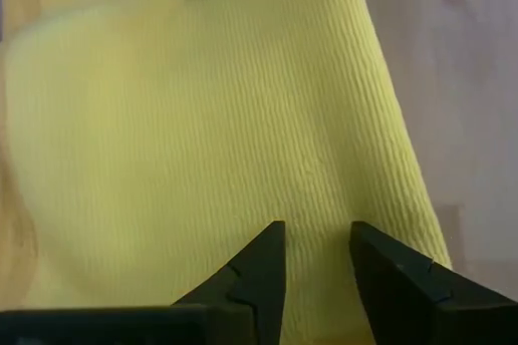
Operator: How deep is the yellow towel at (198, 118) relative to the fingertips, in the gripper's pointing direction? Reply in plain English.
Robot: Along the gripper's pointing direction, the yellow towel at (198, 118) lies ahead of the fingertips by 3 centimeters.
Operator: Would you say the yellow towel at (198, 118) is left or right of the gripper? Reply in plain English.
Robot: Relative to the end effector, the yellow towel at (198, 118) falls on the left.
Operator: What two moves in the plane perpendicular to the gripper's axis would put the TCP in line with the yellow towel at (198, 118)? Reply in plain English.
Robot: The in-plane displacement from the gripper axis to the yellow towel at (198, 118) amounts to 5 centimeters to the left and 3 centimeters up.
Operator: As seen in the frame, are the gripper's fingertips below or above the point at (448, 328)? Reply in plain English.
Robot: The gripper's fingertips appear above the point at (448, 328) in the frame.
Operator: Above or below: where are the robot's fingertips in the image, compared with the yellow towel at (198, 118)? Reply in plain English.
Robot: The robot's fingertips appear below the yellow towel at (198, 118) in the image.
